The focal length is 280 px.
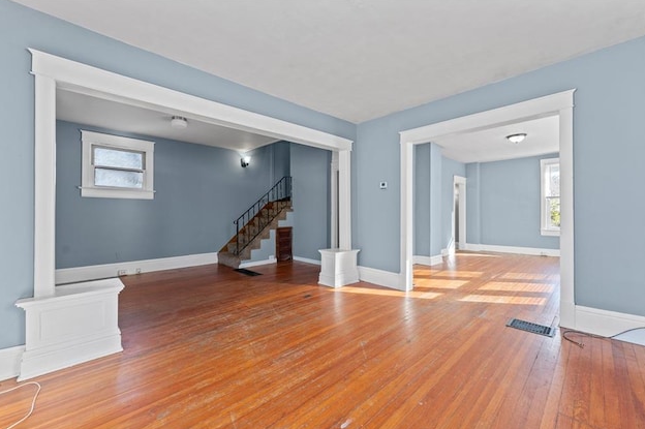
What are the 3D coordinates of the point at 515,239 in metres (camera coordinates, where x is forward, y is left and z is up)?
(8.27, -5.63, -0.73)

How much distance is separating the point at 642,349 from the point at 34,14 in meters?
5.71

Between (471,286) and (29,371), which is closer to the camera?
(29,371)

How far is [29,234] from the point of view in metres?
2.14

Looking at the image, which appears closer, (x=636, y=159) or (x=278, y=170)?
(x=636, y=159)

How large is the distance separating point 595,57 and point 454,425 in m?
3.54

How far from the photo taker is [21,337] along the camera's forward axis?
210cm

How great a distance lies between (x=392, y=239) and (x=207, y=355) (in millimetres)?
3075

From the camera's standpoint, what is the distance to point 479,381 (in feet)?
6.54

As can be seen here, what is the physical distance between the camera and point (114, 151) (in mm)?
5448

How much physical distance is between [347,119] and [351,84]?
50.9 inches

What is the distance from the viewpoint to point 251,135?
5795mm

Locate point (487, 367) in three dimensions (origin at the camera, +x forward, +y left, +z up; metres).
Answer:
(2.19, -1.27, -1.18)

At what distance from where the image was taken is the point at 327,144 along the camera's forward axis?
4507 millimetres

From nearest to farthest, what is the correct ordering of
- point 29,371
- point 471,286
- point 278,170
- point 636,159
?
1. point 29,371
2. point 636,159
3. point 471,286
4. point 278,170

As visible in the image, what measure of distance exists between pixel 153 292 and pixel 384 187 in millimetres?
3928

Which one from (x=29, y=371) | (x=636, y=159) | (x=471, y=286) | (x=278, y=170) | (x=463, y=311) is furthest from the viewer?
(x=278, y=170)

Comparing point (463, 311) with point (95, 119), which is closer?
point (463, 311)

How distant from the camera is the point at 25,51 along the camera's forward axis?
2146mm

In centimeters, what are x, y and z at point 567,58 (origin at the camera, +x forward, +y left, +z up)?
(288, -249, 158)

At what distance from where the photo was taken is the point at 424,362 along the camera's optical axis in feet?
7.40

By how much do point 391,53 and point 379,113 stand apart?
66.6 inches

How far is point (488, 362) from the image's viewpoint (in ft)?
7.43
